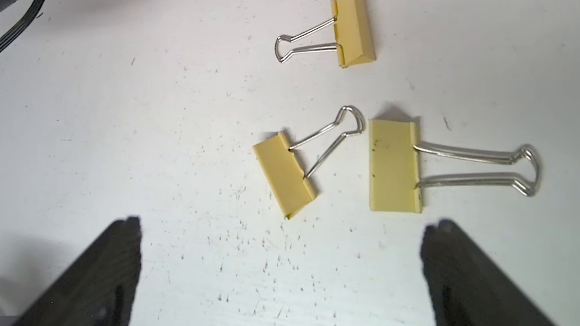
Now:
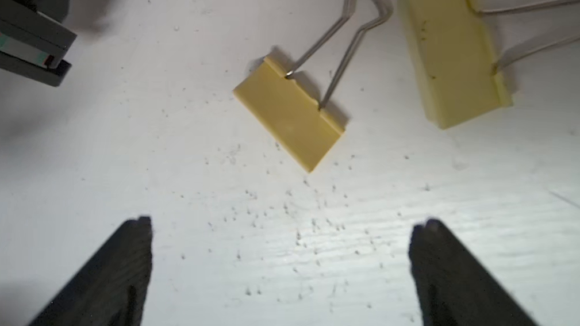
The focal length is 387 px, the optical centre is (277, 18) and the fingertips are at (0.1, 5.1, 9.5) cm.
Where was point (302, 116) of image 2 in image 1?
[291, 180]
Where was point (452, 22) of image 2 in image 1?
[396, 147]
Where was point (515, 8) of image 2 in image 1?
[436, 152]
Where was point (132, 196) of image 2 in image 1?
[162, 201]
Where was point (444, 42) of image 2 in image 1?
[386, 157]
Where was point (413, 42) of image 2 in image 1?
[369, 151]
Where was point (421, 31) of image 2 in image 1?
[373, 145]
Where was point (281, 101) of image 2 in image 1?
[281, 165]
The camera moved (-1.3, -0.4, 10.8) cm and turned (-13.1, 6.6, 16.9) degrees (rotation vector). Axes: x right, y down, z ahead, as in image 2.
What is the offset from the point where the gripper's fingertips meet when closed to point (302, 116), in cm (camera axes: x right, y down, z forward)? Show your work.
Same point in image 1: (291, 180)
Lens distortion: small, but non-square pixels can throw off triangulation
Depth by eye ≈ 18.3 cm
Right of the camera ≈ 1.2 cm
Down from the camera ≈ 4.4 cm
From the fingertips = (right, down, depth) − fingertips = (1.2, 4.4, 18.3) − (0.1, 5.1, 9.5) = (1.1, -0.7, 8.8) cm
Would closing now pinch that exact spot? no
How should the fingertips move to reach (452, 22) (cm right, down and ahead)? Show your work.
Same point in image 1: (396, 147)
Lens distortion: small
Corrected for the turn = (396, 147) rotated by (13.1, -6.6, -16.9) degrees = (363, 22)
Disparity in x = 363 − 452 = -89 px
Pixels from centre = 363 − 277 = 86 px
Depth = (focal length × move right − pixels from centre × move ahead) / disparity = (387 × (-1.3) − 86 × 10.8) / (-89) = (-503.1 − 928.8) / (-89) = -1431.9 / (-89) = 16.1 cm
Right of the camera = (x − centre x) × depth / focal length = (452 − 277) × 16.1 / 387 = 7.3 cm
Down from the camera = (y − centre y) × depth / focal length = (22 − 18) × 16.1 / 387 = 0.2 cm
From the fingertips = (right, down, depth) − fingertips = (7.3, 0.2, 16.1) − (0.1, 5.1, 9.5) = (7.2, -4.9, 6.6) cm
Would closing now pinch that exact spot? no
